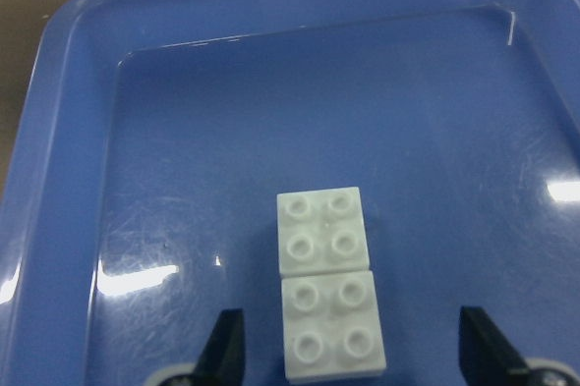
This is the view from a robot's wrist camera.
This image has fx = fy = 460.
Question: In the wrist image, what vertical offset does the tray @ (446,77) have from the end effector's pointing axis, in metres?
Answer: 0.093 m up

Question: What lateral correction lines the TCP up with the tray @ (446,77), in metres?
Answer: 0.054 m right

Question: Along the approach axis only, how far from the fingertips to the tray @ (446,77), in metres?
Answer: around 0.082 m

